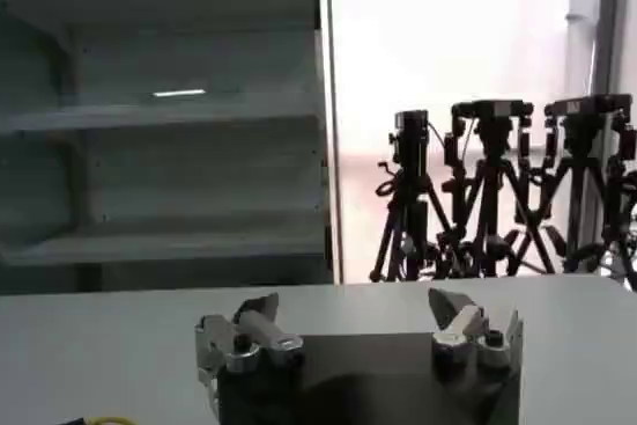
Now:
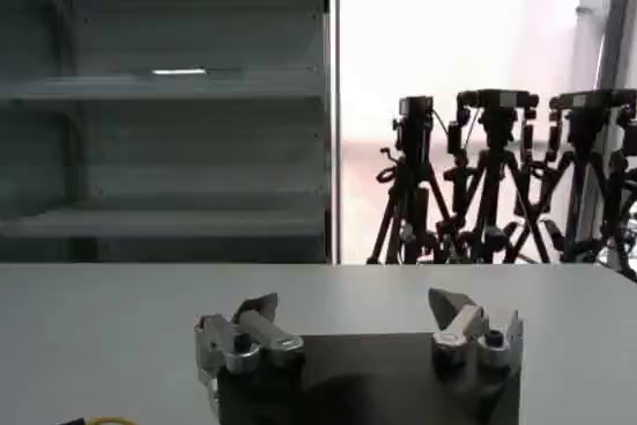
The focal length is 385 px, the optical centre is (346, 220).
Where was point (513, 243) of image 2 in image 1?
[515, 251]
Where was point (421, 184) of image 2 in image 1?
[420, 197]
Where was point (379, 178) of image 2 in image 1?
[378, 192]
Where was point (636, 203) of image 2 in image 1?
out of view
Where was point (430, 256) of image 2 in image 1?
[432, 268]
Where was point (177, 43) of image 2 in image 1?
[175, 68]
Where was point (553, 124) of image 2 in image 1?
[549, 131]
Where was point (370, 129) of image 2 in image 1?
[368, 142]
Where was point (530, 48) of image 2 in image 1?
[521, 57]
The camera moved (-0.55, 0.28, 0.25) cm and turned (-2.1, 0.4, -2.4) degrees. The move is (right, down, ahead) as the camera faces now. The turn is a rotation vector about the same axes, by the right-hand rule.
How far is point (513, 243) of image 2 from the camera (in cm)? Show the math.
Same point in image 1: (515, 251)
Lens distortion: small
Corrected for the turn = (515, 251) rotated by (2.1, -0.4, 2.4) degrees = (510, 244)
Disparity in x = 510 - 513 = -3 px, too small to triangulate
Estimated depth ≈ 129.1 cm
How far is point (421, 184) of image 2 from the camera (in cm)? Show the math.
Same point in image 1: (420, 197)
Lens distortion: small
Corrected for the turn = (420, 197) rotated by (2.1, -0.4, 2.4) degrees = (419, 186)
Disparity in x = 419 - 421 = -2 px, too small to triangulate
Estimated depth ≈ 106.0 cm
